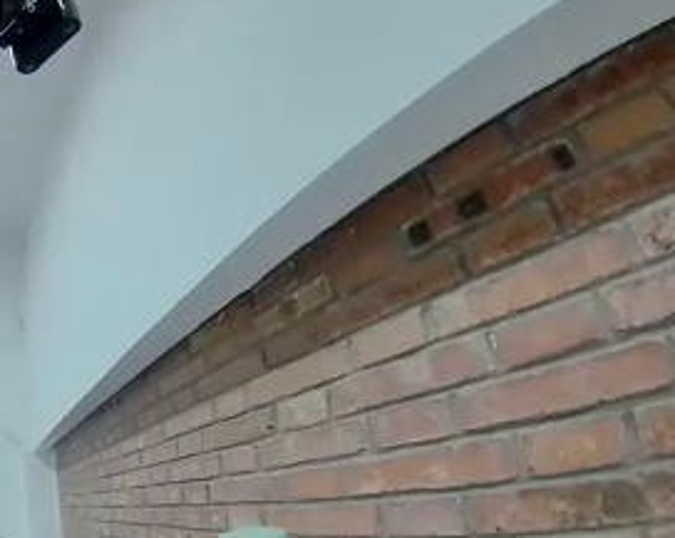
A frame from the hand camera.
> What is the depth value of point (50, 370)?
125.0 cm
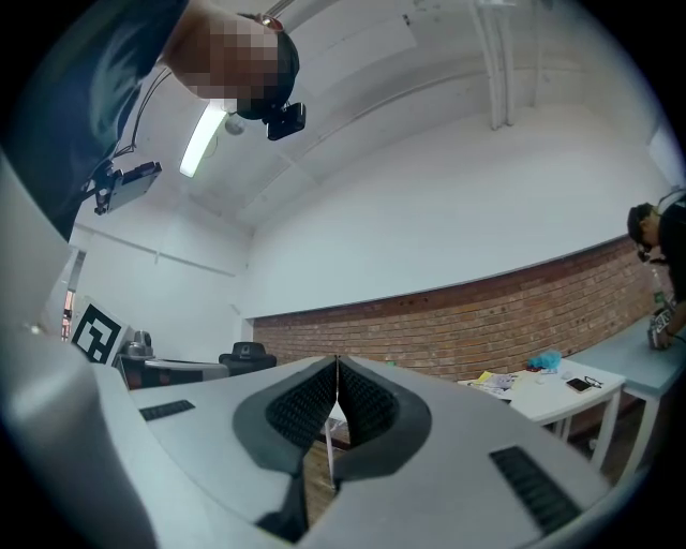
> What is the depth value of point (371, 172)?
157.5 cm
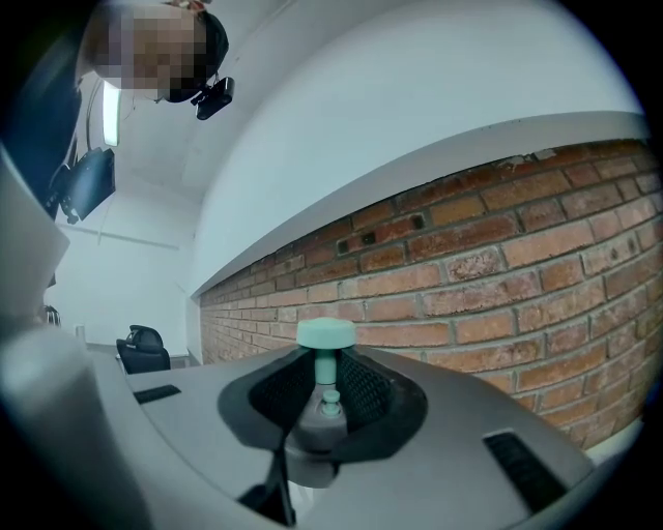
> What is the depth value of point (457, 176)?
24.9 cm
